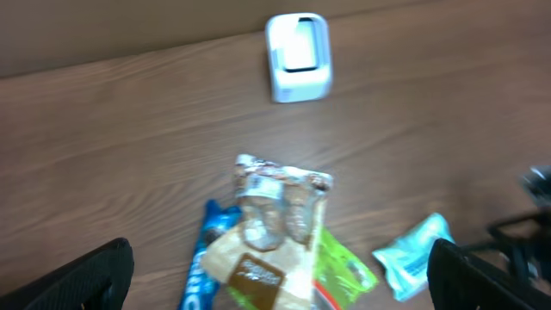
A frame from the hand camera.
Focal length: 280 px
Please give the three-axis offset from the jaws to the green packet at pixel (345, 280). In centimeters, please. 10.1 cm to the right, then 27.2 cm down, then 21.7 cm forward
